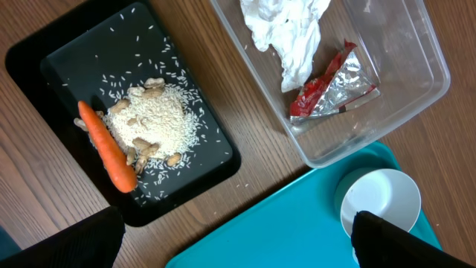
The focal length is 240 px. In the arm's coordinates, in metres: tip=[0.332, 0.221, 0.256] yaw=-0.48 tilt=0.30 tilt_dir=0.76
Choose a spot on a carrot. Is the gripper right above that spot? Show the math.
Carrot: at (121, 172)
Spot straight below the gripper: (221, 126)
Gap right in the picture ≈ -0.135 m
Gap up in the picture ≈ -0.058 m
Picture right, in the arm's axes = (cos(yaw), sin(yaw)) = (cos(-0.48), sin(-0.48)) = (0.887, -0.462)
Picture up, in the arm's axes = (-sin(yaw), cos(yaw)) = (0.462, 0.887)
Move = gap right · picture right + gap up · picture up = -0.135 · (0.887, -0.462) + (-0.058) · (0.462, 0.887) = (-0.147, 0.011) m
New position = tip + move = (0.332, 0.221) + (-0.147, 0.011) = (0.185, 0.232) m
Distance to move = √((-0.147)² + 0.011²) = 0.147 m
Lined up (within 0.02 m)? 0.147 ≥ 0.02, so no
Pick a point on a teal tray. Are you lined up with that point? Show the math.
Teal tray: at (286, 234)
Spot straight below the gripper: (221, 126)
Gap right in the picture ≈ 0.105 m
Gap up in the picture ≈ -0.176 m
Picture right, in the arm's axes = (cos(yaw), sin(yaw)) = (cos(-0.48), sin(-0.48)) = (0.887, -0.462)
Picture up, in the arm's axes = (-sin(yaw), cos(yaw)) = (0.462, 0.887)
Move = gap right · picture right + gap up · picture up = 0.105 · (0.887, -0.462) + (-0.176) · (0.462, 0.887) = (0.012, -0.205) m
New position = tip + move = (0.332, 0.221) + (0.012, -0.205) = (0.344, 0.016) m
Distance to move = √(0.012² + (-0.205)²) = 0.205 m
Lined up (within 0.02 m)? 0.205 ≥ 0.02, so no
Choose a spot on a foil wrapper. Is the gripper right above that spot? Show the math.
Foil wrapper: at (338, 92)
Spot straight below the gripper: (221, 126)
Gap right in the picture ≈ 0.151 m
Gap up in the picture ≈ 0.049 m
Picture right, in the arm's axes = (cos(yaw), sin(yaw)) = (cos(-0.48), sin(-0.48)) = (0.887, -0.462)
Picture up, in the arm's axes = (-sin(yaw), cos(yaw)) = (0.462, 0.887)
Move = gap right · picture right + gap up · picture up = 0.151 · (0.887, -0.462) + 0.049 · (0.462, 0.887) = (0.157, -0.026) m
New position = tip + move = (0.332, 0.221) + (0.157, -0.026) = (0.489, 0.195) m
Distance to move = √(0.157² + (-0.026)²) = 0.159 m
Lined up (within 0.02 m)? 0.159 ≥ 0.02, so no
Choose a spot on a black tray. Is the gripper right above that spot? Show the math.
Black tray: at (58, 62)
Spot straight below the gripper: (221, 126)
Gap right in the picture ≈ -0.214 m
Gap up in the picture ≈ 0.086 m
Picture right, in the arm's axes = (cos(yaw), sin(yaw)) = (cos(-0.48), sin(-0.48)) = (0.887, -0.462)
Picture up, in the arm's axes = (-sin(yaw), cos(yaw)) = (0.462, 0.887)
Move = gap right · picture right + gap up · picture up = -0.214 · (0.887, -0.462) + 0.086 · (0.462, 0.887) = (-0.150, 0.175) m
New position = tip + move = (0.332, 0.221) + (-0.150, 0.175) = (0.182, 0.396) m
Distance to move = √((-0.150)² + 0.175²) = 0.230 m
Lined up (within 0.02 m)? 0.230 ≥ 0.02, so no
